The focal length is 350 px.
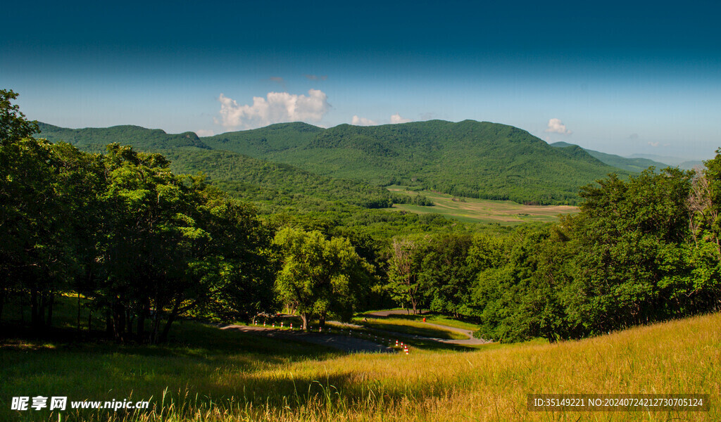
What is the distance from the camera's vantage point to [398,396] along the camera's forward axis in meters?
4.69

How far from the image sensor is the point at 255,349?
2017 cm

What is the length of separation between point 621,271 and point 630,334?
1398 cm

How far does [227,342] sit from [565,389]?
2081 centimetres

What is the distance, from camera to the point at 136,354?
13.2m

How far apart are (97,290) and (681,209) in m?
29.9

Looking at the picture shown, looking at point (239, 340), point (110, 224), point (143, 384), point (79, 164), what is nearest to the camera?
point (143, 384)

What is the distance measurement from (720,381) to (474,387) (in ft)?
9.07

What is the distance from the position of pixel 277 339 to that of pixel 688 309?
25511mm

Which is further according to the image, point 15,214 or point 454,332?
point 454,332

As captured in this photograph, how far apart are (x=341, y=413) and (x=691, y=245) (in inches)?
916

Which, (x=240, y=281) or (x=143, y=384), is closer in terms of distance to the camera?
(x=143, y=384)

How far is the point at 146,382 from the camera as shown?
6500 mm

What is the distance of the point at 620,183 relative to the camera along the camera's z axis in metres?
23.0

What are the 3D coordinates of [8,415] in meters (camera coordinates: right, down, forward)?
(-4.26, 2.48, 4.20)

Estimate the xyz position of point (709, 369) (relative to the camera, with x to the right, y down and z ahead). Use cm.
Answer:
(456, 207, 453)

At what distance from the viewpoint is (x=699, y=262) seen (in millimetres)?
17281

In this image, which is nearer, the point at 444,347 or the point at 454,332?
the point at 444,347

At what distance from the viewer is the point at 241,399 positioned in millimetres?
4922

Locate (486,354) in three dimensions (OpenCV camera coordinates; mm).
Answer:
(3308, 3790, 9125)

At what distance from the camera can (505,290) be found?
110ft

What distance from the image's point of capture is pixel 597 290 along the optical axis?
20578mm

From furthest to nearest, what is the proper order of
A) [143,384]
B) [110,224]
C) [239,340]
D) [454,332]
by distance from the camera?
1. [454,332]
2. [239,340]
3. [110,224]
4. [143,384]
